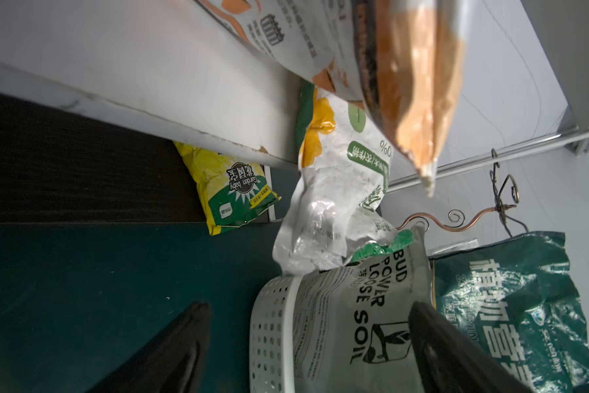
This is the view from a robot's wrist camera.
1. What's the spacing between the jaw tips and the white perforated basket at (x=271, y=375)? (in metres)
0.166 metres.
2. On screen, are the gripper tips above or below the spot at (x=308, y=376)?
Above.
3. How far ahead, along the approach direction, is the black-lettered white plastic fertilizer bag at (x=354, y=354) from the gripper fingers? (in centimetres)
4.8 centimetres.
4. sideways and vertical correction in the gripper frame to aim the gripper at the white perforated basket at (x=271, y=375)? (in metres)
0.037 metres to the left; 0.154 metres down.
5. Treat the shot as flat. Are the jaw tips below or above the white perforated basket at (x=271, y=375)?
Above.
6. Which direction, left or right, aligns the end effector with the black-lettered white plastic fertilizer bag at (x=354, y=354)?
Right.
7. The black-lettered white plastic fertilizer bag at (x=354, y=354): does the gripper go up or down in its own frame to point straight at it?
Down.
